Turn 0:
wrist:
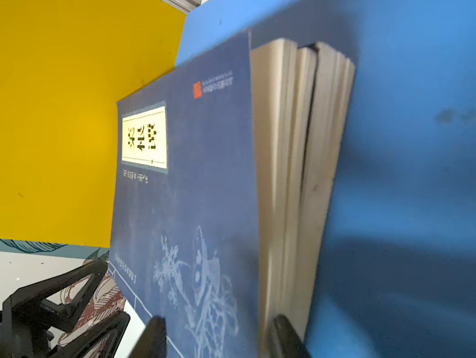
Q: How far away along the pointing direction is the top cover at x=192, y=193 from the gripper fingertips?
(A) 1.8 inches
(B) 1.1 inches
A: A
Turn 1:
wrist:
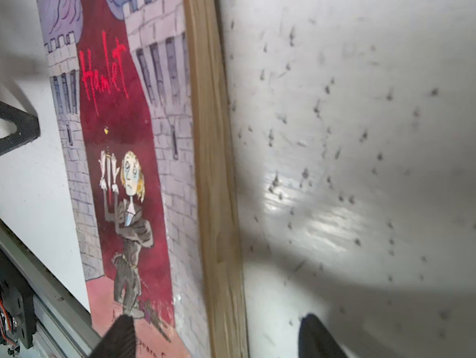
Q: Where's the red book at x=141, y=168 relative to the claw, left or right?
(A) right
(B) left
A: B
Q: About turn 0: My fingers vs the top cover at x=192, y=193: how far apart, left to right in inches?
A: left: 0.3 inches
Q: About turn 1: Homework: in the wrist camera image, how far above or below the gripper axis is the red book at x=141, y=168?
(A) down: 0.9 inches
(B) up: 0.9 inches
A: B
